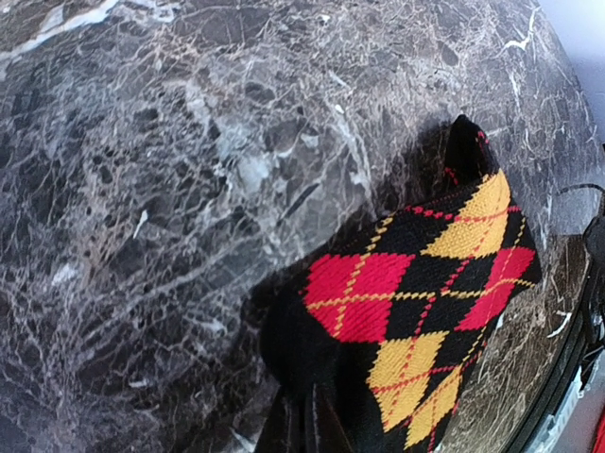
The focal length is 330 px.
Of point x=483, y=360 and point x=479, y=240, which has the smaller depth?
Options: point x=479, y=240 | point x=483, y=360
point x=479, y=240

Find which of point x=25, y=91 and point x=561, y=93 lies farther from the camera.
Options: point x=25, y=91 | point x=561, y=93
point x=561, y=93

Please tell me the depth of point x=198, y=254 as seen from the camera.
Options: 54 mm | 31 mm | 96 mm
96 mm

Which is the closer of the two, point x=507, y=321 or point x=428, y=236?
Options: point x=428, y=236 | point x=507, y=321
point x=428, y=236

Straight-line distance, point x=483, y=360 to point x=479, y=240?
Options: 86 mm | 170 mm
86 mm

